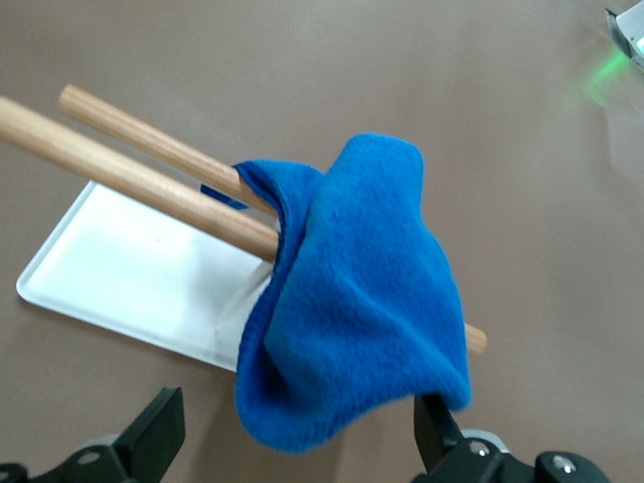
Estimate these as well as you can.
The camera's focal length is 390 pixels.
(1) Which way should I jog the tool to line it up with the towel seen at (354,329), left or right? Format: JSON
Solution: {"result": "right"}
